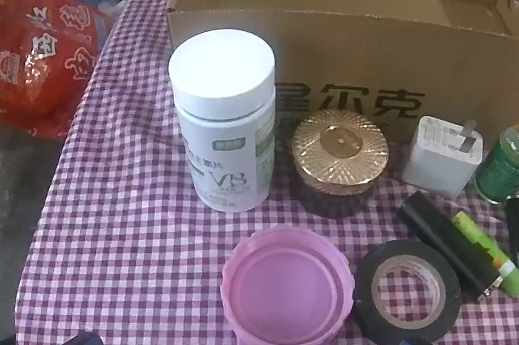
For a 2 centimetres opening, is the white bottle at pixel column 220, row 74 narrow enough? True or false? False
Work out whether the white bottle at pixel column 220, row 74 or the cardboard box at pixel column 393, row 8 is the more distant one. cardboard box
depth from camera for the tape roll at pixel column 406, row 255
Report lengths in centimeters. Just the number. 25.7
